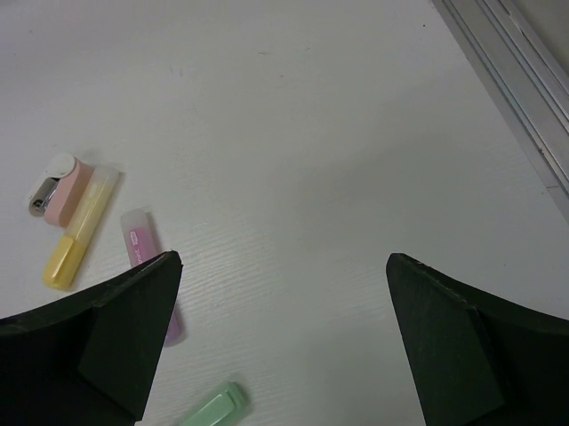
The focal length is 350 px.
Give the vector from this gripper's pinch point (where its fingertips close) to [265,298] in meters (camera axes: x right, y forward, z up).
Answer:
(-0.013, 0.126, -0.048)

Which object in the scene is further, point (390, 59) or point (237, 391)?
point (390, 59)

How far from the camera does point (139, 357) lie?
109 millimetres

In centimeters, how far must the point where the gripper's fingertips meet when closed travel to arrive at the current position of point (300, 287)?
13.2

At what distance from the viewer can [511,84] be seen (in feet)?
1.035

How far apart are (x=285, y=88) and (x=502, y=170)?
20.3 centimetres

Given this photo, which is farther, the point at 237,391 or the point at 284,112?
the point at 284,112

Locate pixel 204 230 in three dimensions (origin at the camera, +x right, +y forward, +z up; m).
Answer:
(-0.066, 0.302, -0.016)

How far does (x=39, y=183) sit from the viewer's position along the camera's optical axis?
31.3 centimetres

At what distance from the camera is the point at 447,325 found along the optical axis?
94 millimetres

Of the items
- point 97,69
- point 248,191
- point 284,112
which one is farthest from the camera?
point 97,69

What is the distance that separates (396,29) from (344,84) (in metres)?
0.081

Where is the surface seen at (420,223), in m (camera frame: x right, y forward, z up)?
(0.110, 0.277, -0.009)

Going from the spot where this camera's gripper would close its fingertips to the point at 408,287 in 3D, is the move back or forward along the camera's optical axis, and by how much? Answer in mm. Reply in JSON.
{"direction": "back", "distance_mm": 25}

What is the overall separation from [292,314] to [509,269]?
16.5cm

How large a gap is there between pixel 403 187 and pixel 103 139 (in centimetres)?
29.1

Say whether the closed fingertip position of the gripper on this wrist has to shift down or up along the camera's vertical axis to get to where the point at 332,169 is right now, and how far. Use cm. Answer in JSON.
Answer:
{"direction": "up", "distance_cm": 5.7}

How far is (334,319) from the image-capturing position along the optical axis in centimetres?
26.3

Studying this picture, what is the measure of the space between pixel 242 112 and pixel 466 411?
0.302m

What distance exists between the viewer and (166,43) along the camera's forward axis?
0.380 metres

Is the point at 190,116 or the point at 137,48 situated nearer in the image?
the point at 190,116

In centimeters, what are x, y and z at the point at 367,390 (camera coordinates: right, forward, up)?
(6.1, 24.4, -12.6)

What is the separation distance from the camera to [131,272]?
0.383 ft

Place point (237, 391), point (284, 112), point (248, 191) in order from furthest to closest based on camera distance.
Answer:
point (284, 112), point (248, 191), point (237, 391)

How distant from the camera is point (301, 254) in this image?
0.283 metres

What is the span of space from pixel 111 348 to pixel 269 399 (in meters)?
0.192

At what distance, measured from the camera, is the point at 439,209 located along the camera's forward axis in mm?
279
